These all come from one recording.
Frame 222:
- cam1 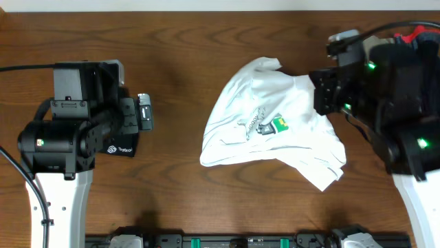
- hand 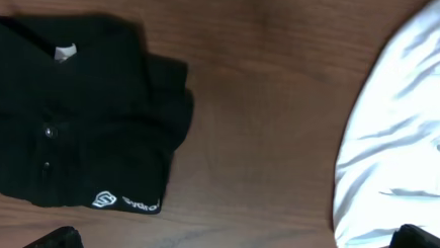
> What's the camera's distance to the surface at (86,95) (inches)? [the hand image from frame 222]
13.7 inches
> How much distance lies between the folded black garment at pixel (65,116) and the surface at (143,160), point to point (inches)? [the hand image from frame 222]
3.6 inches
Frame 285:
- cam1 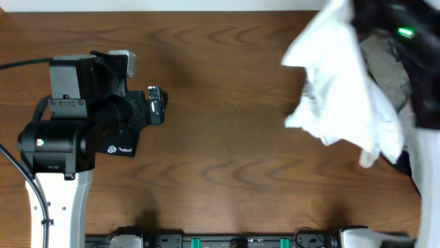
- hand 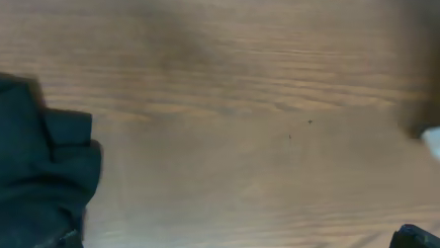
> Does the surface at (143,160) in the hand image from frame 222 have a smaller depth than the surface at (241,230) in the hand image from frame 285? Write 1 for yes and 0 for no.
1
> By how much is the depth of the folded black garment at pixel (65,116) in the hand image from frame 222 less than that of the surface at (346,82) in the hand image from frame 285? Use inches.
5.6 inches
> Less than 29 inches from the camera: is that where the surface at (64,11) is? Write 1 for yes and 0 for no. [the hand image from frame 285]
1
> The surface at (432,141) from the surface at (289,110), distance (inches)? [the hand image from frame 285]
8.8 inches
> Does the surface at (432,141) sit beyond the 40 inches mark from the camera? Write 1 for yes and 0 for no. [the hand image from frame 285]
0
